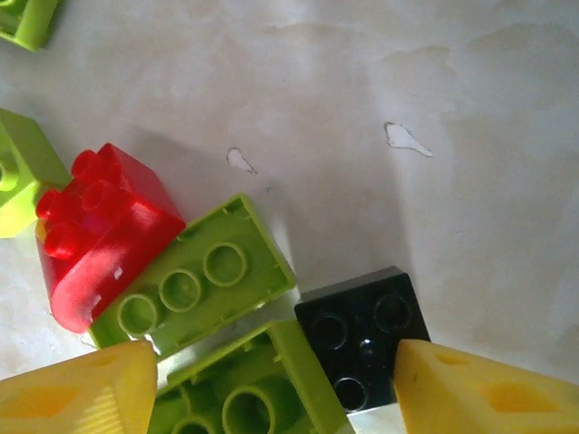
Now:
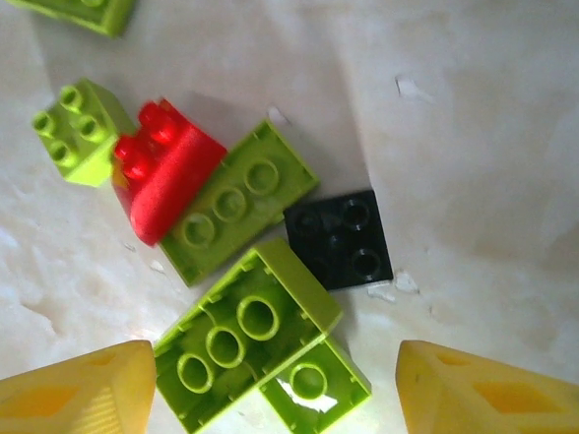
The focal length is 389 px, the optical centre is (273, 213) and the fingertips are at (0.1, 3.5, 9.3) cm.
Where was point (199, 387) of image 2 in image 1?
out of view
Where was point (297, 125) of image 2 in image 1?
[264, 175]
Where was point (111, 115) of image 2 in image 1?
[26, 157]
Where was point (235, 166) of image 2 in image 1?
[194, 244]
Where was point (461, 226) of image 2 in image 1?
[457, 310]
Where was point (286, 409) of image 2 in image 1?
out of view
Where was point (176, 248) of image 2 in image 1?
[110, 333]
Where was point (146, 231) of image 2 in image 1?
[69, 318]
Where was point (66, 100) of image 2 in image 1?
out of view
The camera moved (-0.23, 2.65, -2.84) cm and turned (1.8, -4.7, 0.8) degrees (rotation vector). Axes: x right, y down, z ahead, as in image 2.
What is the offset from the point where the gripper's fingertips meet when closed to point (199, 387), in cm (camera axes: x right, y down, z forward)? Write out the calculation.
Match in image 1: out of view, so can't triangulate
Depth ≈ 12.4 cm
Right of the camera = (x − centre x) × depth / focal length = (199 − 273) × 12.4 / 389 = -2.4 cm
Down from the camera = (y − centre y) × depth / focal length = (387 − 213) × 12.4 / 389 = 5.5 cm
From the fingertips = (right, down, depth) − fingertips = (-2.4, 5.5, 12.4) − (0.1, 3.5, 9.3) = (-2.5, 2.0, 3.1) cm
Between the fingers? no
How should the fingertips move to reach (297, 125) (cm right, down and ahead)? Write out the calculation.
Match in image 1: (264, 175)
Lens distortion: small
With the camera's turn undone = (264, 175) rotated by (-1.8, 4.7, -0.8) degrees = (295, 187)
Disparity in y = 187 − 125 = 62 px
Pixels from centre = 187 − 213 = -26 px
Depth = (focal length × move down − pixels from centre × move ahead) / disparity = (389 × 2.65 − (-26) × (-2.84)) / 62 = (1030.85 − 73.84) / 62 = 957.01 / 62 = 15.4 cm
Right of the camera = (x − centre x) × depth / focal length = (297 − 273) × 15.4 / 389 = 1.0 cm
Down from the camera = (y − centre y) × depth / focal length = (125 − 213) × 15.4 / 389 = -3.5 cm
From the fingertips = (right, down, depth) − fingertips = (1.0, -3.5, 15.4) − (0.1, 3.5, 9.3) = (0.9, -7.0, 6.1) cm
Between the fingers? no
